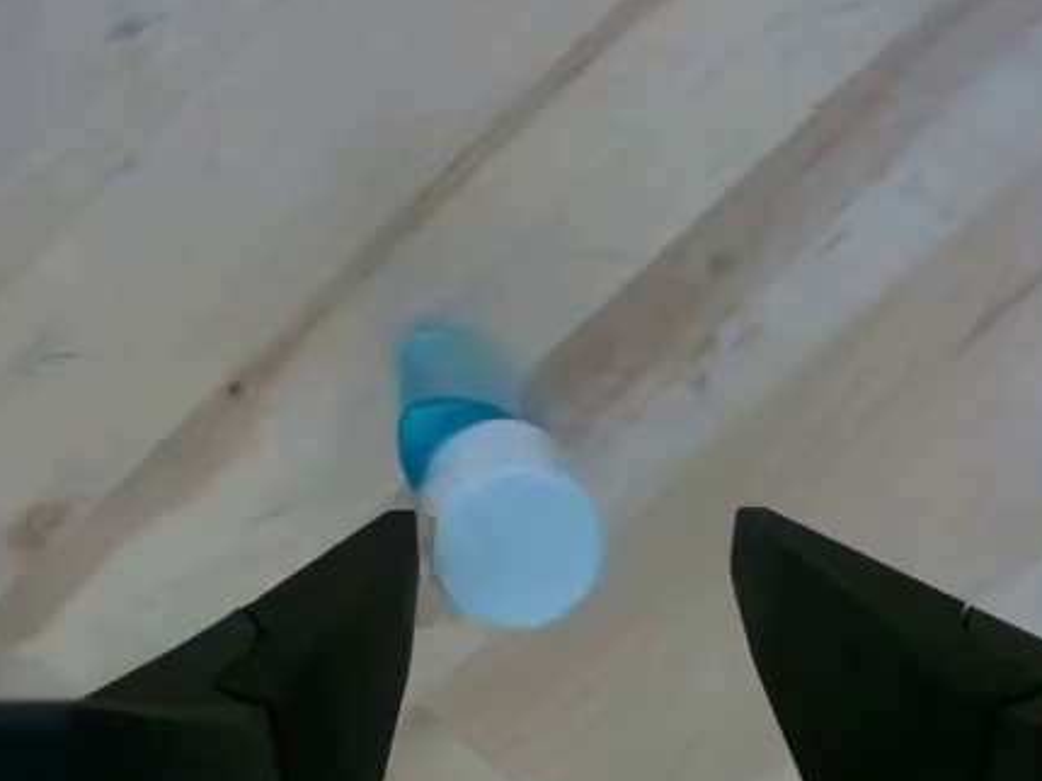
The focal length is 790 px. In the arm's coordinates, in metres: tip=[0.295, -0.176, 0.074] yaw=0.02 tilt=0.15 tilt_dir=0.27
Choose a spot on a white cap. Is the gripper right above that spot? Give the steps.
White cap: pixel (522, 534)
Where the gripper would land: (570, 535)
Error right in the picture ≈ -0.009 m
Error up in the picture ≈ 0.005 m
Picture right, in the arm's axes = (cos(yaw), sin(yaw)) = (cos(0.02), sin(0.02)) = (1.000, 0.020)
Picture up, in the arm's axes = (-sin(yaw), cos(yaw)) = (-0.020, 1.000)
Move = error right × picture right + error up × picture up = -0.009 × (1.000, 0.020) + 0.005 × (-0.020, 1.000) = (-0.009, 0.005) m
Target = tip + move = (0.295, -0.176) + (-0.009, 0.005) = (0.286, -0.171) m
Distance to move = √((-0.009)² + 0.005²) = 0.010 m
Lined up (within 0.02 m)? 0.010 < 0.02, so yes
